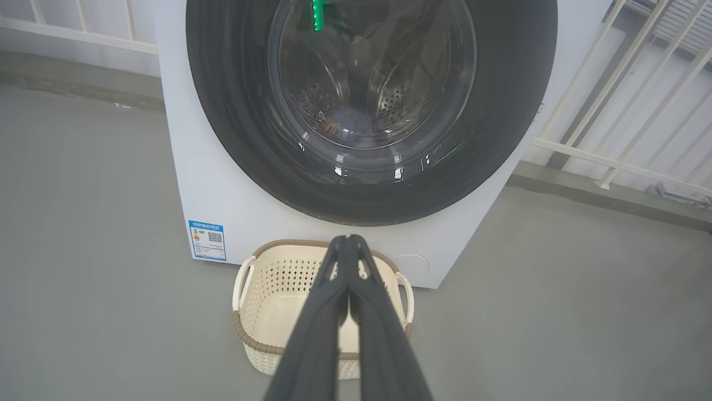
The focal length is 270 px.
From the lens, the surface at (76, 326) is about 425mm away.
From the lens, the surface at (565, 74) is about 354mm away.
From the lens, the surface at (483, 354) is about 563mm away.
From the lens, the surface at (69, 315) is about 435mm away.
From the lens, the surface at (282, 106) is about 392mm away.
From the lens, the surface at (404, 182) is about 440mm away.
